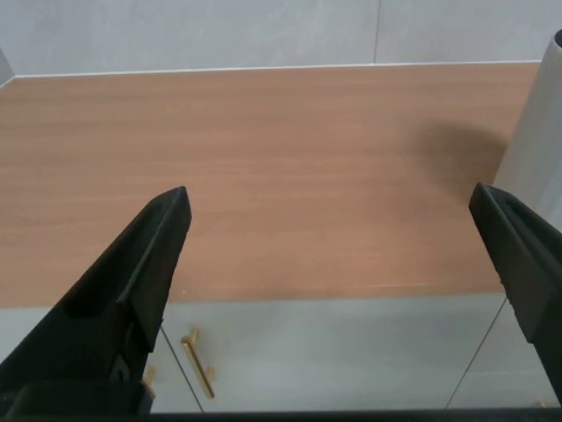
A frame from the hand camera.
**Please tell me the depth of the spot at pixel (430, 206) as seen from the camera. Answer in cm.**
46.6cm

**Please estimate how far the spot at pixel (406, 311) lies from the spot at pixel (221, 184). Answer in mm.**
287mm

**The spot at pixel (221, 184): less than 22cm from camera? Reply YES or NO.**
NO

